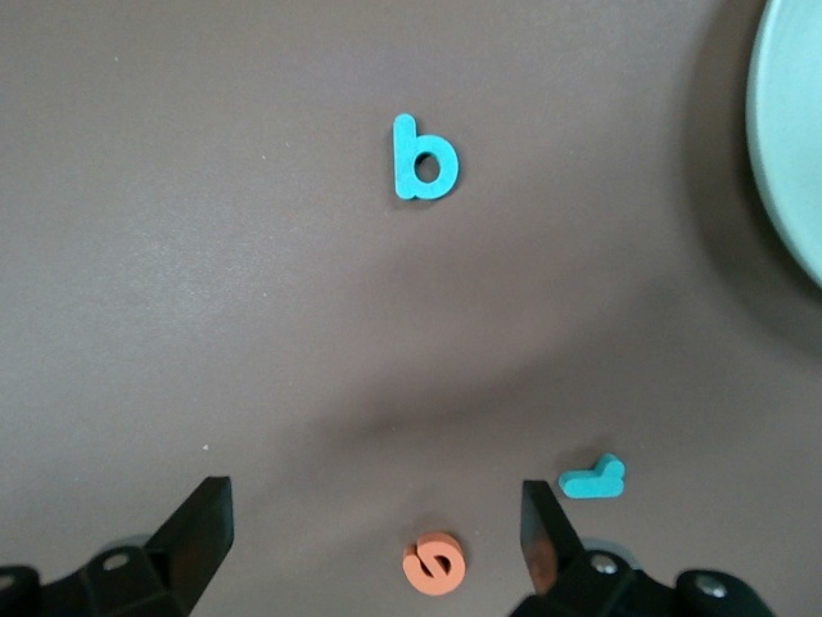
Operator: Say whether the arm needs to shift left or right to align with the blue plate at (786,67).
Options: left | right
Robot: right
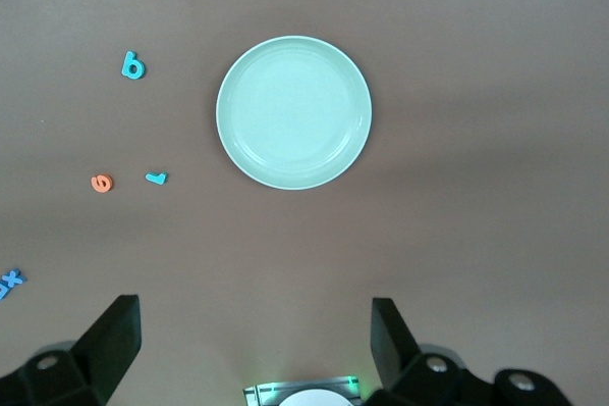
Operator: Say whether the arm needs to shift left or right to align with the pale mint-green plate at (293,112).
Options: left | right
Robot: right
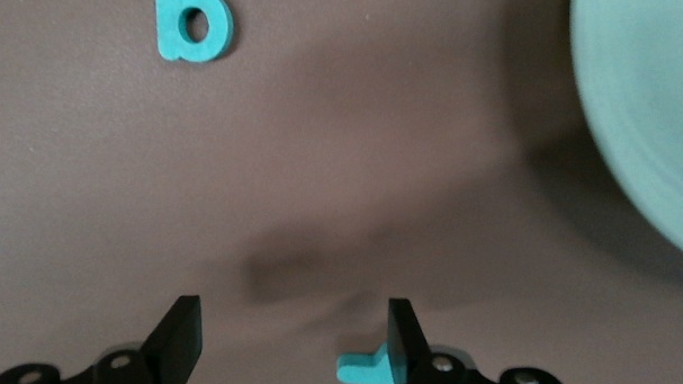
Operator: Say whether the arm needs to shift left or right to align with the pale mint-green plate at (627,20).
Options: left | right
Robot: right
